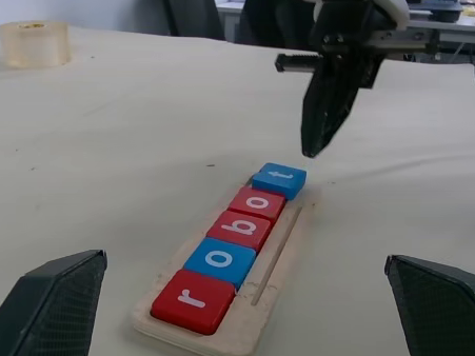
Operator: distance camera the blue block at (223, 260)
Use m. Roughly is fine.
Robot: Approximately 0.21 m.
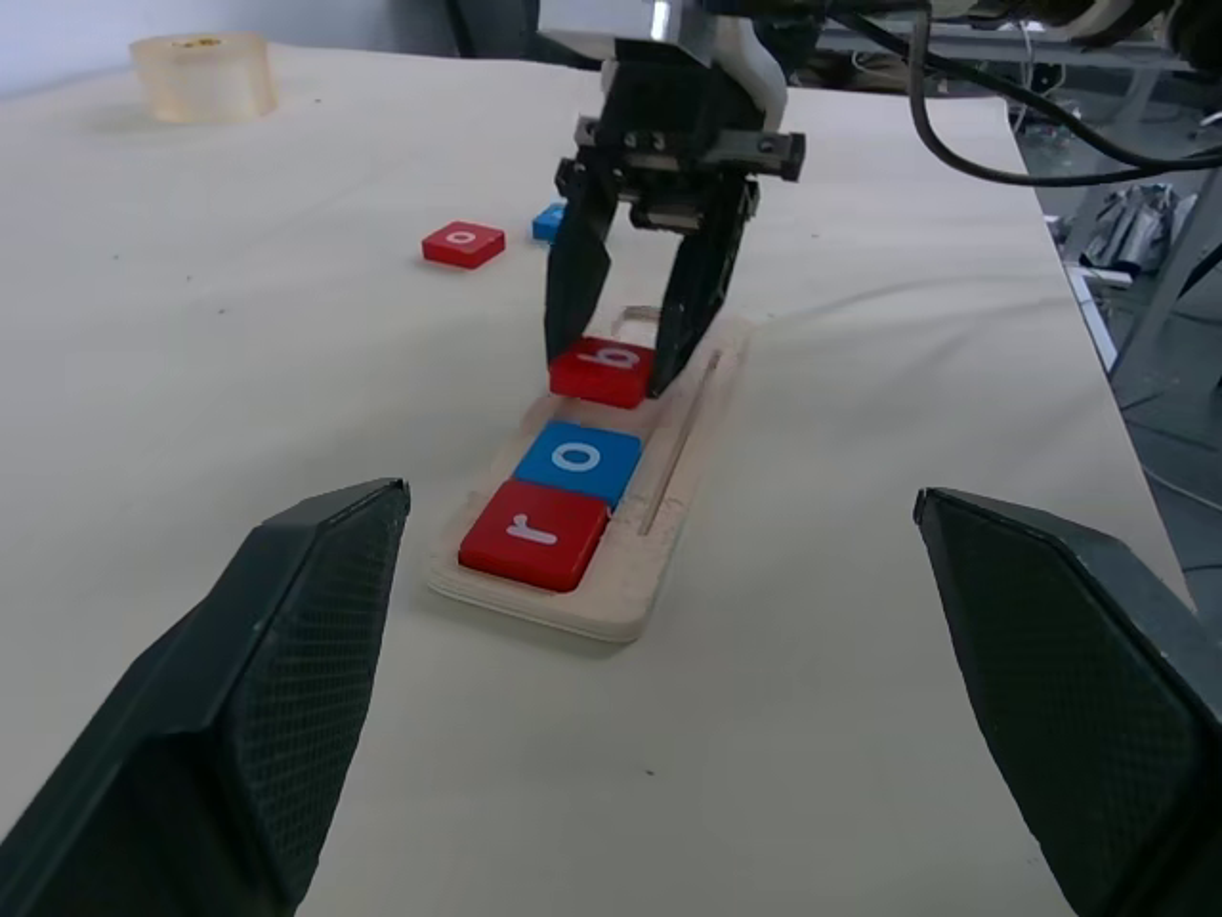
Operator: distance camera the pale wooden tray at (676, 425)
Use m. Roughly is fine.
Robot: Approximately 0.23 m.
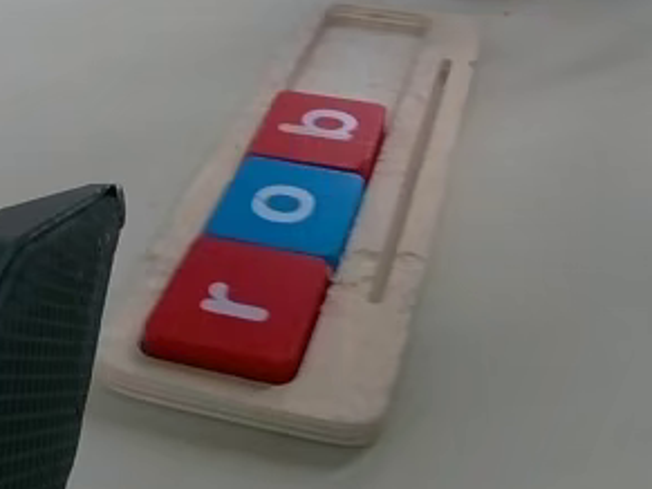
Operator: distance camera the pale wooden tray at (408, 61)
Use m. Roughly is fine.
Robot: Approximately 0.27 m.
